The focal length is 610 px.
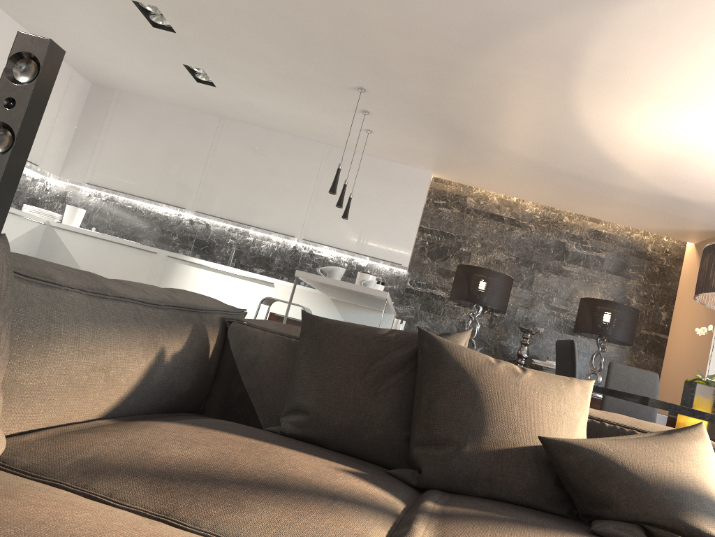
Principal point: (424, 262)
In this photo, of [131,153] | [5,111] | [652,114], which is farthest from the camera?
[131,153]

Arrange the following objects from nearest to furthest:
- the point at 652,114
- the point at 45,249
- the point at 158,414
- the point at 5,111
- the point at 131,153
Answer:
the point at 158,414 < the point at 5,111 < the point at 652,114 < the point at 45,249 < the point at 131,153

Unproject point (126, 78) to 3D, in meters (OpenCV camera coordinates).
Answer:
(-2.88, -1.77, 5.93)

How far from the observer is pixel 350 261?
6.56m

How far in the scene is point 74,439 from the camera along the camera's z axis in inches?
42.1

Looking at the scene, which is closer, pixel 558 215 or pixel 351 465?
pixel 351 465

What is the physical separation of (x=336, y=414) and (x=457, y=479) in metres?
0.34

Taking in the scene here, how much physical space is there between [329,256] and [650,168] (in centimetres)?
336

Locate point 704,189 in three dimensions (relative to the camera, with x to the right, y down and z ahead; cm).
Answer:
(225, -58, 493)

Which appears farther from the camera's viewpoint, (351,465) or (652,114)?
(652,114)

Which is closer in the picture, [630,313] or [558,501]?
[558,501]

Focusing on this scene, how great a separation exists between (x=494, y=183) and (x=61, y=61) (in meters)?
4.83

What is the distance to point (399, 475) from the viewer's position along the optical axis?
1.33 metres

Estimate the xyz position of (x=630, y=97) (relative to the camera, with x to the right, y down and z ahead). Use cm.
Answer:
(126, -101, 376)

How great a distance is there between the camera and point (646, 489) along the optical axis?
4.09 ft

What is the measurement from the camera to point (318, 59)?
14.3 feet

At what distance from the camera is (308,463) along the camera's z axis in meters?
1.20

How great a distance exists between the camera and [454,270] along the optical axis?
6609 mm

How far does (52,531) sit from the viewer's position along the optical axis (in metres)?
0.68

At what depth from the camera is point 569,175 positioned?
214 inches

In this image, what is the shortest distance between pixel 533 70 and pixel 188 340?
2.86 metres

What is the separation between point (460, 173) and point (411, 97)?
1.67m

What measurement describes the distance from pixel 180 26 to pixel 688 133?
3611 mm
